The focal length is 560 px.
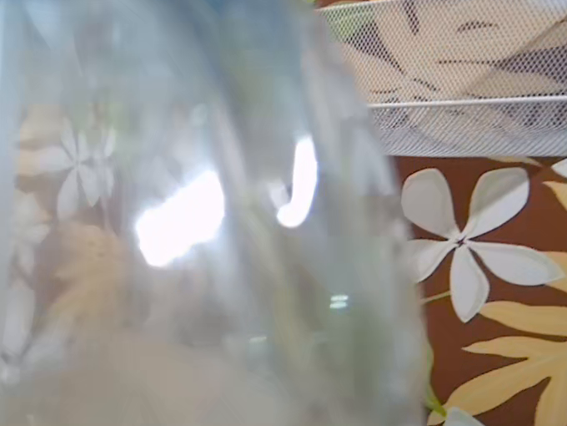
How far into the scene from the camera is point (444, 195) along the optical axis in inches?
25.64

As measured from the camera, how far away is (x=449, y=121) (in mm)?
582

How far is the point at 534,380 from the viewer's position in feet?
2.14

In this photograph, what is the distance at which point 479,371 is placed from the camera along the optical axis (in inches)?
26.35

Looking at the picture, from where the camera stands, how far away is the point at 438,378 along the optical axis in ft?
2.25

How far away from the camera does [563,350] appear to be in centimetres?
63.9

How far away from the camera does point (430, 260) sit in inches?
26.22

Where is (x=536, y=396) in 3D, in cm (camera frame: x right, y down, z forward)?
(23.6, 17.5, 65.5)

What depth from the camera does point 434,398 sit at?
690 millimetres

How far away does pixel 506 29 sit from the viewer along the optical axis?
605 mm
